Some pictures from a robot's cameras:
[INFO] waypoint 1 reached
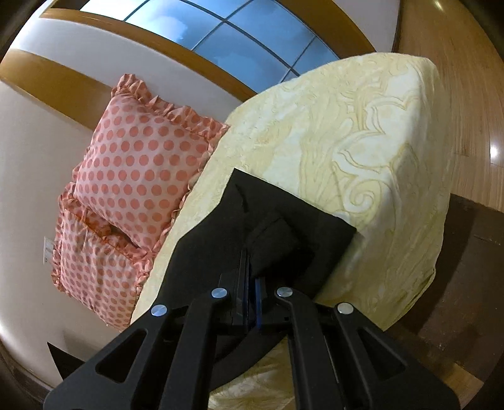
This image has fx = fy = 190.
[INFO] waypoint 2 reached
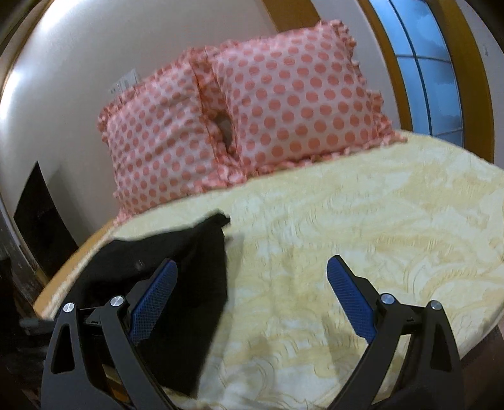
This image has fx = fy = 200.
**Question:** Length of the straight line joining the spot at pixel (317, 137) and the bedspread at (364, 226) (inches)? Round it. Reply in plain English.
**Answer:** The Euclidean distance from the spot at pixel (317, 137) to the bedspread at (364, 226) measures 11 in.

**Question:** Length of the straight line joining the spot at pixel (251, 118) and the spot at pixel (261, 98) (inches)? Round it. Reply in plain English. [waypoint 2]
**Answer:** A string stretched from the spot at pixel (251, 118) to the spot at pixel (261, 98) would measure 2 in.

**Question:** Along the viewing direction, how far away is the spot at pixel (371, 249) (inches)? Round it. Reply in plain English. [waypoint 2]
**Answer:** The spot at pixel (371, 249) has a depth from the camera of 6 in.

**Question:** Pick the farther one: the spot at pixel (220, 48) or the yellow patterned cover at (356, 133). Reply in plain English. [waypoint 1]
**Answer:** Between the spot at pixel (220, 48) and the yellow patterned cover at (356, 133), the one lying at greater depth is the spot at pixel (220, 48).

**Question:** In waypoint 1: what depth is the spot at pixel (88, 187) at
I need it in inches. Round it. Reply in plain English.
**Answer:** Measured from the camera, the spot at pixel (88, 187) is 17 in away.

